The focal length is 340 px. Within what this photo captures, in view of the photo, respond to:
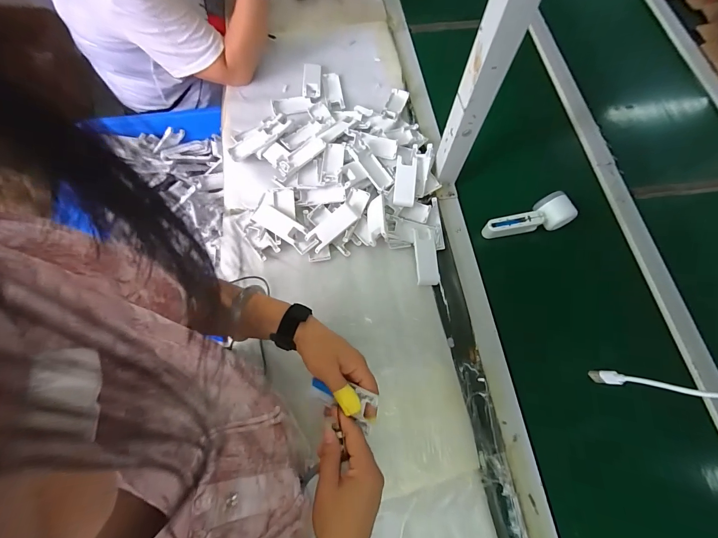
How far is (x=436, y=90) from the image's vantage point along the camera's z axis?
1.041 m

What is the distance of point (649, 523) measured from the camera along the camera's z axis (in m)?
0.559

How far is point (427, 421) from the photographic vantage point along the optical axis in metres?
0.512

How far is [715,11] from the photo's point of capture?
879mm

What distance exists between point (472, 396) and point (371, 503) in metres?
0.273

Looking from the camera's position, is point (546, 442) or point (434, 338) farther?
point (546, 442)

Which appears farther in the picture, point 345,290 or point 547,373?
point 547,373

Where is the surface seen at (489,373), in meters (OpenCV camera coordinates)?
(0.212, 0.169, 0.547)

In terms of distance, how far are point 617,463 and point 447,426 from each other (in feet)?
1.264

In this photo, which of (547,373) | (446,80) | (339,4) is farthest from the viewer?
(446,80)

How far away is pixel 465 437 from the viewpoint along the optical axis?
0.512 m

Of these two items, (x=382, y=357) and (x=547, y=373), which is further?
(x=547, y=373)

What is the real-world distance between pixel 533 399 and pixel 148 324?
2.561 ft

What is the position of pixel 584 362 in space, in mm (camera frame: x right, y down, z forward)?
(493, 204, 741)

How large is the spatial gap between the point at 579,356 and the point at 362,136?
0.667 metres

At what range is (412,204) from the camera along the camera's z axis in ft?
2.031

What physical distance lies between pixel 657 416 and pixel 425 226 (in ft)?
1.888

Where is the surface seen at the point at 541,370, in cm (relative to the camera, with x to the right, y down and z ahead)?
(42.0, 23.4, 77.8)

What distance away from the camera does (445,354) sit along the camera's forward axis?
559mm

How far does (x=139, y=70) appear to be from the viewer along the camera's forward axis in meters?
0.736

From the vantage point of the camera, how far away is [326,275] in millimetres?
596

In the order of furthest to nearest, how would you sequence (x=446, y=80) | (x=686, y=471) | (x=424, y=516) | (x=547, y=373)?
(x=446, y=80) → (x=547, y=373) → (x=686, y=471) → (x=424, y=516)

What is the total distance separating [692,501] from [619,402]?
172 mm
